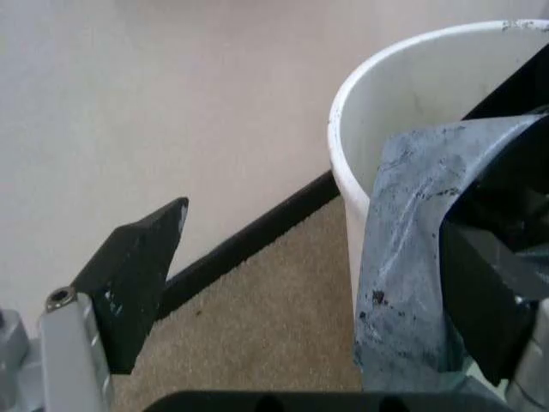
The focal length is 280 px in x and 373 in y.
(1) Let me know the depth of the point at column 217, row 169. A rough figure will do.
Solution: Around 17 in.
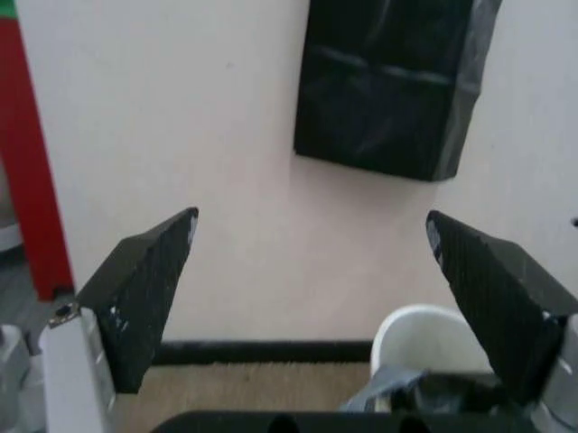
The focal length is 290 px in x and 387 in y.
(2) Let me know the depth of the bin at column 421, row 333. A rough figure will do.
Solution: Around 19 in.
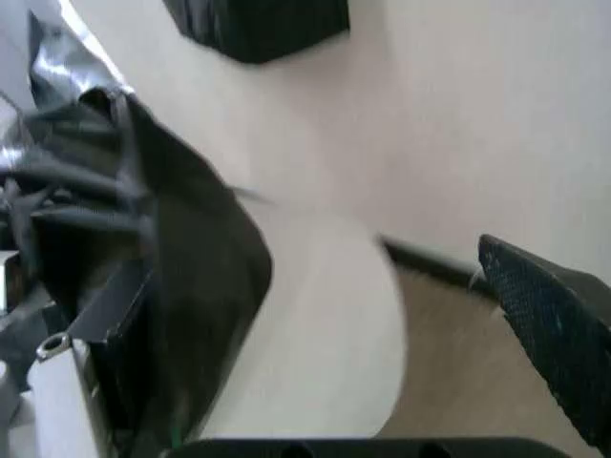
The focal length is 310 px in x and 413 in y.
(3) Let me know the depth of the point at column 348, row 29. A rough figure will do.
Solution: Around 11 in.
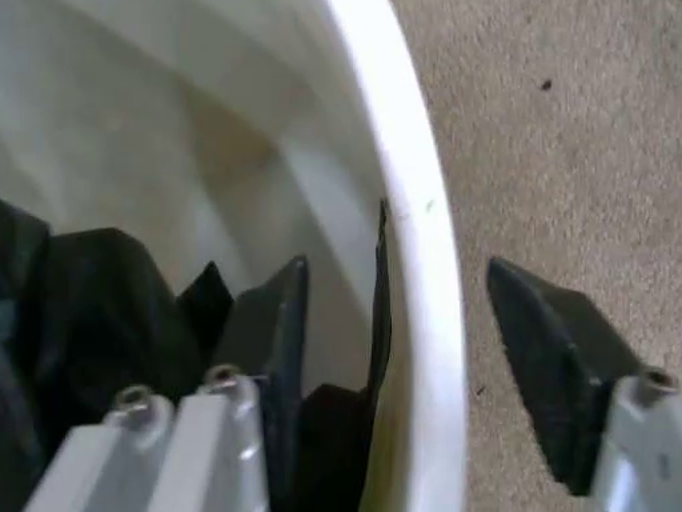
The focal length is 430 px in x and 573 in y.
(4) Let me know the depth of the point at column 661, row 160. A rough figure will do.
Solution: Around 12 in.
